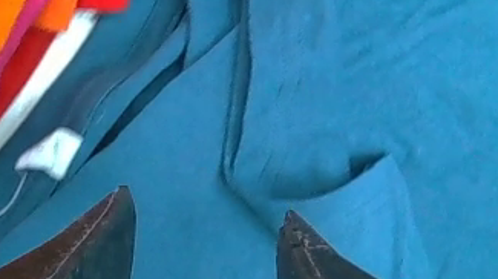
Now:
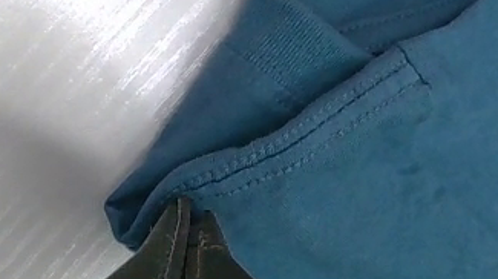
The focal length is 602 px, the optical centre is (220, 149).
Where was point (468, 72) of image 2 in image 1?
out of view
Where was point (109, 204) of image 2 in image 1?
out of view
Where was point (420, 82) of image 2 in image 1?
out of view
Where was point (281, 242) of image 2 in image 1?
out of view
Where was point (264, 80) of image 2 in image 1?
out of view
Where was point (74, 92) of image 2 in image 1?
out of view
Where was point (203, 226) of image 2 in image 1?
on the gripper
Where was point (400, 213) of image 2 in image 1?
out of view
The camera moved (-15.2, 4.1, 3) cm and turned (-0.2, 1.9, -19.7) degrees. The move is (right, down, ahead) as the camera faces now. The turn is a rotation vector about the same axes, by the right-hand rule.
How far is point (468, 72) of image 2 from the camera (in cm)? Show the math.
In image 1: out of view, so can't triangulate
Estimated depth ≈ 16.5 cm
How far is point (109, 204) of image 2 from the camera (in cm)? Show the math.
In image 1: out of view, so can't triangulate
Estimated depth ≈ 14.9 cm
